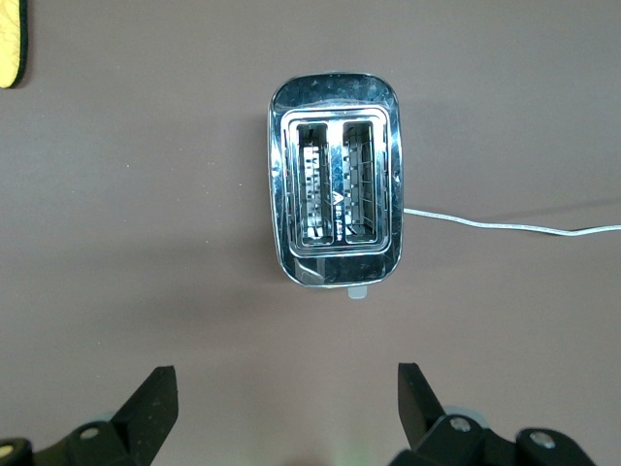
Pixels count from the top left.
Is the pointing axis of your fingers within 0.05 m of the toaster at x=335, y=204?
No.

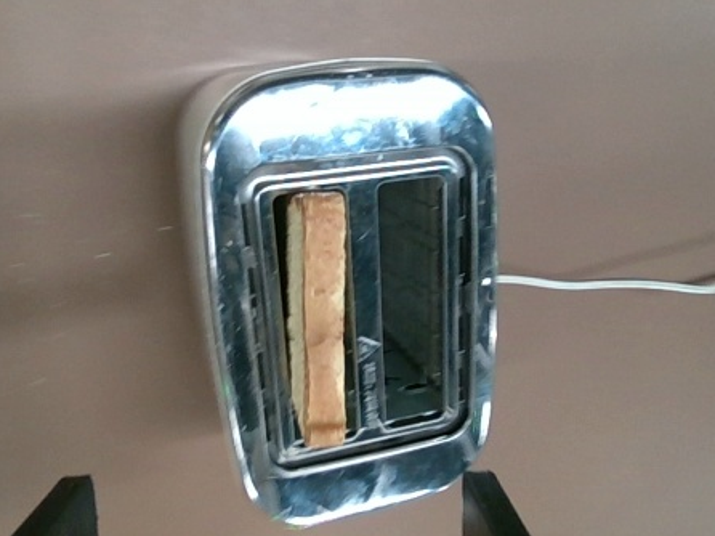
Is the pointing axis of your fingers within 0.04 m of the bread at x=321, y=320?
Yes.

